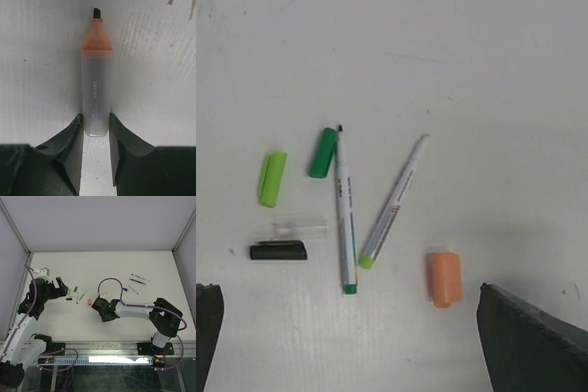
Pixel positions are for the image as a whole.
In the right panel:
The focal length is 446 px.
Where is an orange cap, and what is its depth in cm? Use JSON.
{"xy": [443, 277], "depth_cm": 35.4}
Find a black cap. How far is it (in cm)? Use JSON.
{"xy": [279, 251], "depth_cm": 32.0}
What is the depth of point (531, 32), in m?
0.442
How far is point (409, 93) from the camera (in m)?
0.385
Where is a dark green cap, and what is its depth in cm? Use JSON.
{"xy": [322, 152], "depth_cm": 34.3}
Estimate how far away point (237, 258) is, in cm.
31.9
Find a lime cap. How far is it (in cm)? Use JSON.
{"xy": [272, 179], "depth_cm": 32.6}
